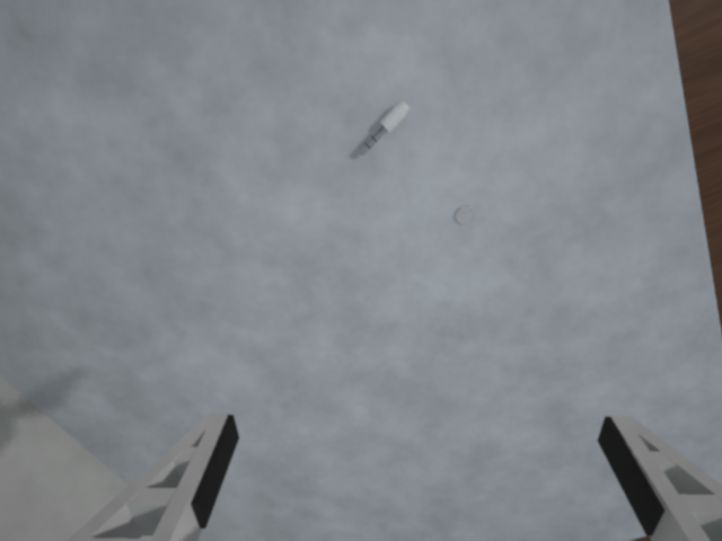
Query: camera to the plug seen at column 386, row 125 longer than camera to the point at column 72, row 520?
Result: No
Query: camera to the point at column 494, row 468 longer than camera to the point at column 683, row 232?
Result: Yes
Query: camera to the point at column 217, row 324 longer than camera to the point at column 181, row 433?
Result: No
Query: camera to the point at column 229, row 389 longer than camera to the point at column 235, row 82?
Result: Yes
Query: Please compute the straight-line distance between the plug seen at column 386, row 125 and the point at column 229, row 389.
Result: 0.344 m
